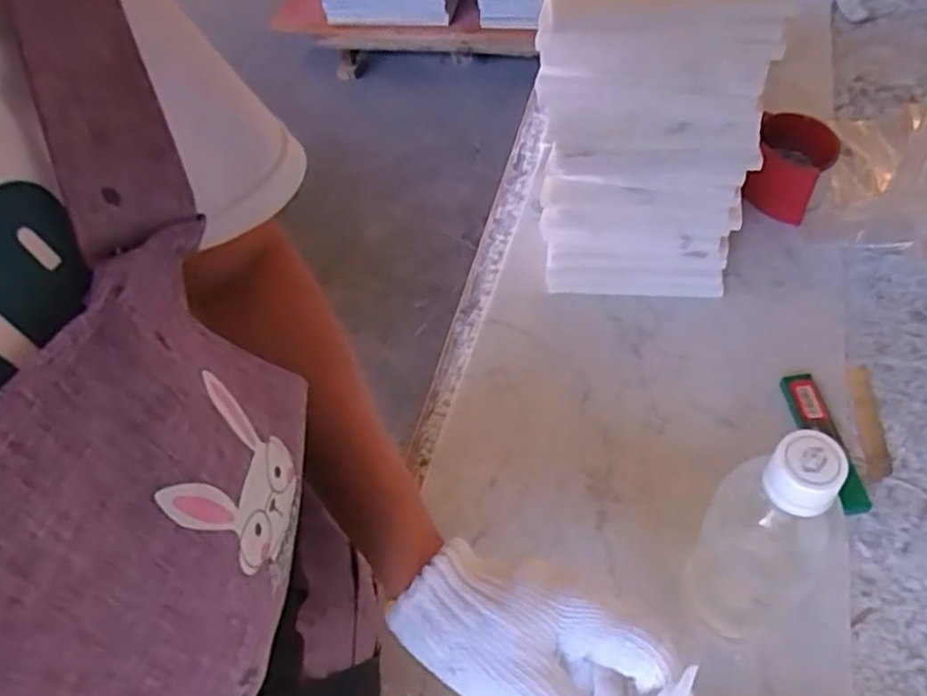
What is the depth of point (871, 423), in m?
0.551
